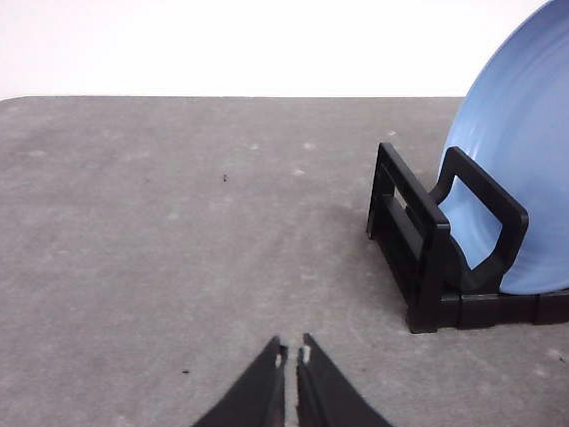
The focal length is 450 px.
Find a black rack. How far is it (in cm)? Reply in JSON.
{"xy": [449, 295], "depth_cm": 28.4}
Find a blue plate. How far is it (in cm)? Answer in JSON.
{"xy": [526, 122], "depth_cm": 33.5}
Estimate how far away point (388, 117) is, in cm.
62.1
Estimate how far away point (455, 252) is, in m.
0.310
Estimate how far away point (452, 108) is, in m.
0.659
